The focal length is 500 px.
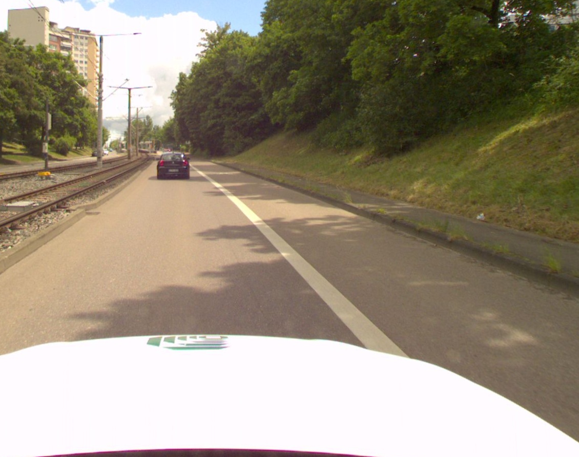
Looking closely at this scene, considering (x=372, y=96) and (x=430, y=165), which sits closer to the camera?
(x=430, y=165)

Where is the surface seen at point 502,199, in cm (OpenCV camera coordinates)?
(386, -62, 1058)

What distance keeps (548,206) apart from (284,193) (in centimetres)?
889

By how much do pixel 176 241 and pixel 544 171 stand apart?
761 centimetres

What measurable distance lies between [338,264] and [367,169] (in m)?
12.6

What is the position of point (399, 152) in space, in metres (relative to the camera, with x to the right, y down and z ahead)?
(3.90, -2.87, 19.75)

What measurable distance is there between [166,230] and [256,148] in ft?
147

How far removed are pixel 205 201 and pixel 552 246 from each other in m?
9.12

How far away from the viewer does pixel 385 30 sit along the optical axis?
73.5 feet

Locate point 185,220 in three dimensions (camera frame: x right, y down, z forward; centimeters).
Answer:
(-229, -14, 1070)

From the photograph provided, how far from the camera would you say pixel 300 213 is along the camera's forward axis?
12032 mm

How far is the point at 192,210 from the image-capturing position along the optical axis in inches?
490

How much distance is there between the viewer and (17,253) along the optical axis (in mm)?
6473

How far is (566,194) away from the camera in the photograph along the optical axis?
963 centimetres

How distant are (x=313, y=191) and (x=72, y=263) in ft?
34.2

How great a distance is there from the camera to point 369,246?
8.30 metres

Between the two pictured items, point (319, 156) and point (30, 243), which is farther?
point (319, 156)

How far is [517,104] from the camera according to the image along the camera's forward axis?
53.4 ft

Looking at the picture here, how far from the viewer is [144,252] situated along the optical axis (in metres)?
7.39

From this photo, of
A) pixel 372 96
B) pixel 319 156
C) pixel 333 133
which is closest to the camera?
pixel 372 96

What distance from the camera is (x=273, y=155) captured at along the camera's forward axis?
40.5 metres

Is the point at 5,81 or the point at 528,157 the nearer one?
the point at 528,157

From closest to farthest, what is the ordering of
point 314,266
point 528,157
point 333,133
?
point 314,266
point 528,157
point 333,133
